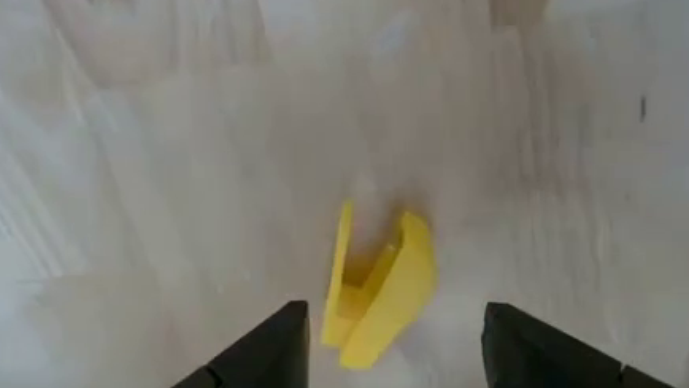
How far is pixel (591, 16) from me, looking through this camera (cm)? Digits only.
10.4

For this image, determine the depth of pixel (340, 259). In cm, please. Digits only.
12.7

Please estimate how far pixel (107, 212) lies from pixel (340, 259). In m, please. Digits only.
0.063

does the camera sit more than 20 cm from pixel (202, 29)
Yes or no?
no

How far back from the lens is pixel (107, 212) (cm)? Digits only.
13.5

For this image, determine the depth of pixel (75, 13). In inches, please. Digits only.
4.5

